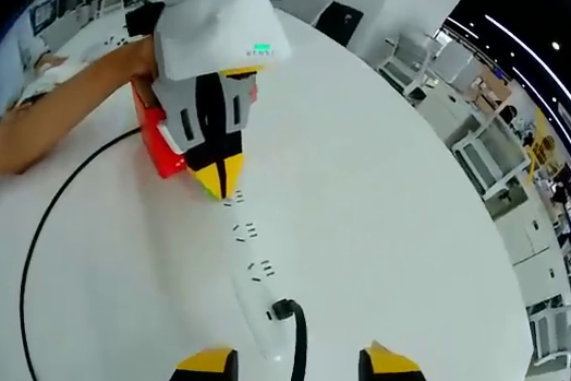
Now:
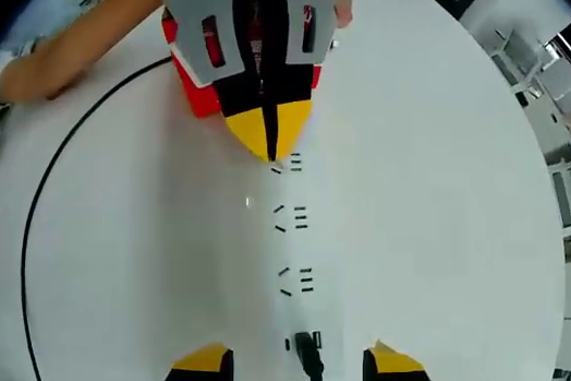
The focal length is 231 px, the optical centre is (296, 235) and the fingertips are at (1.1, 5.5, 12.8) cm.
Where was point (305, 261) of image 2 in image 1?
[263, 256]
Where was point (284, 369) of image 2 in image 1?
[272, 337]
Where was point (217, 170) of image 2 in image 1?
[185, 212]
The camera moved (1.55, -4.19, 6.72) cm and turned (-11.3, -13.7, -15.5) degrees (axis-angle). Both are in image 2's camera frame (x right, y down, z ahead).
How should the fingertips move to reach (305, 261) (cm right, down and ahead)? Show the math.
In image 1: (263, 256)
Lens distortion: small
With the camera's turn undone = (263, 256) rotated by (11.3, 13.7, 15.5) degrees = (320, 209)
Shift in y = 209 − 261 = -52 px
Pixels from centre = 209 − 235 = -26 px
Depth = (focal length × move down − pixels from centre × move ahead) / shift = (231 × (-4.19) − (-26) × 6.72) / (-52) = (-967.89 − (-174.72)) / (-52) = -793.17 / (-52) = 15.3 cm
Right of the camera = (x − centre x) × depth / focal length = (305 − 296) × 15.3 / 231 = 0.6 cm
Down from the camera = (y − centre y) × depth / focal length = (261 − 235) × 15.3 / 231 = 1.7 cm
Offset = (right, down, depth) − fingertips = (0.6, 1.7, 15.3) − (1.1, 5.5, 12.8) = (-0.5, -3.8, 2.5) cm
Would the fingertips close on that exact spot? no
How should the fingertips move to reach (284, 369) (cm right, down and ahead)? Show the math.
In image 1: (272, 337)
Lens distortion: too large to triangulate
Estimated depth ≈ 13.9 cm
Right of the camera ≈ -0.8 cm
Down from the camera ≈ 9.2 cm
Offset = (right, down, depth) − fingertips = (-0.8, 9.2, 13.9) − (1.1, 5.5, 12.8) = (-1.9, 3.7, 1.1) cm
Would the fingertips close on that exact spot? no
